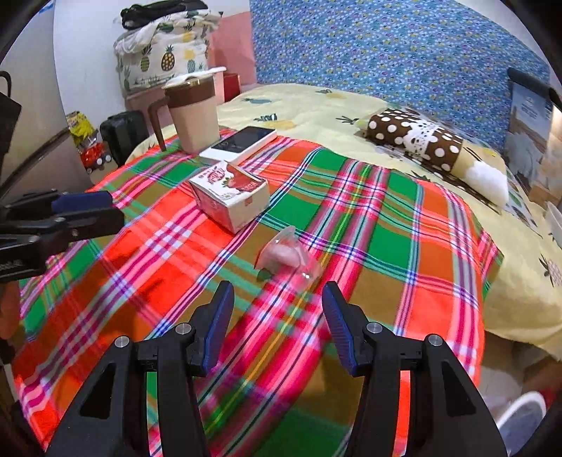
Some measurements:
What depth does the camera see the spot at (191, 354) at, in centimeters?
6.0 centimeters.
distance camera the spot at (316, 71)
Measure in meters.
0.993 meters.
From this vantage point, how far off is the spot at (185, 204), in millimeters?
241 millimeters.
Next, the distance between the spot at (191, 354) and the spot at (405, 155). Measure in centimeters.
66.3 centimeters.
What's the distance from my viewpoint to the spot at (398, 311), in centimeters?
14.9 centimeters.
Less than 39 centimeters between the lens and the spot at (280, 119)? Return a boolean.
False
